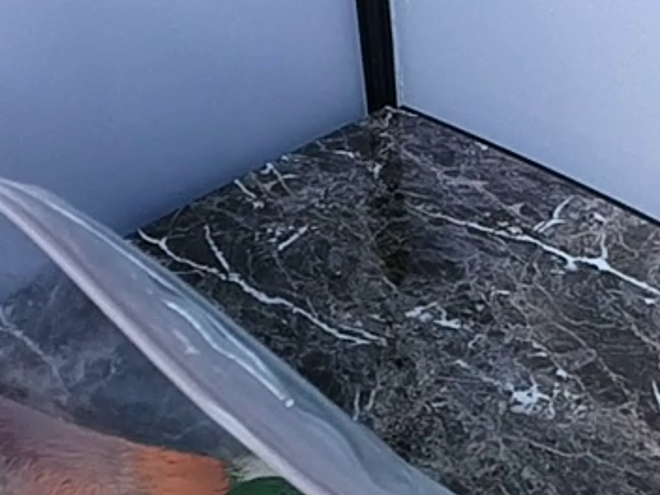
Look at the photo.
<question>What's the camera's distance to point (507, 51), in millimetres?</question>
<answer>640 millimetres</answer>
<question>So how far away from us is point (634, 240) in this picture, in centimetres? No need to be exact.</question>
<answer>53 centimetres</answer>
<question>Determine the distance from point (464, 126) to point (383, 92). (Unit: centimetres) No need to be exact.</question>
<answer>12 centimetres</answer>
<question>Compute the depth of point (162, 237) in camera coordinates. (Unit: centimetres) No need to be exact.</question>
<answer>61 centimetres</answer>
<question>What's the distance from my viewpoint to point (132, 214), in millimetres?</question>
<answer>656 millimetres</answer>
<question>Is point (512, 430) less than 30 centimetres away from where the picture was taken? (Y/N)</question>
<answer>N</answer>
